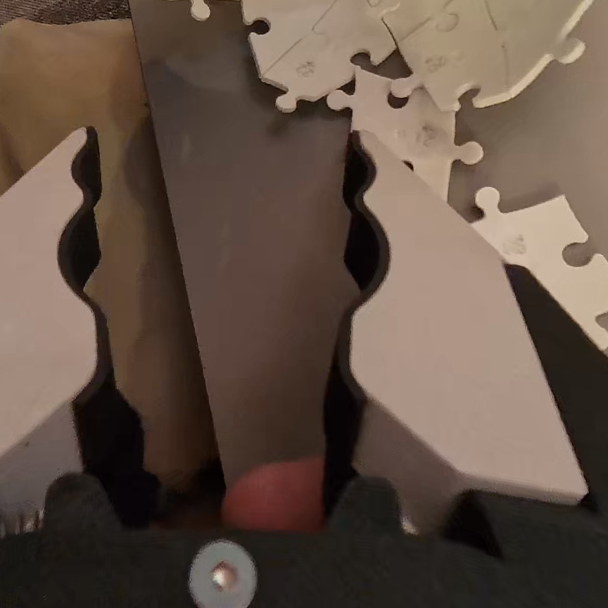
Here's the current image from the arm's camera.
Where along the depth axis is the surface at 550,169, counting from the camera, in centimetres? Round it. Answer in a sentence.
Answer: The camera sees the surface at 550,169 at a depth of 14 cm.
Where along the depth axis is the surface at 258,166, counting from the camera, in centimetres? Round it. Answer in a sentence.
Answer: The camera sees the surface at 258,166 at a depth of 16 cm.
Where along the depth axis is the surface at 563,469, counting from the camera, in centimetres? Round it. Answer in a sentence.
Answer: The camera sees the surface at 563,469 at a depth of 7 cm.
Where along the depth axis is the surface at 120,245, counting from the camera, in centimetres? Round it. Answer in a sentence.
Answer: The camera sees the surface at 120,245 at a depth of 19 cm.
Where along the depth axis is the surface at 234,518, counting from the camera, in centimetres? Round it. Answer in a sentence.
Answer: The camera sees the surface at 234,518 at a depth of 16 cm.
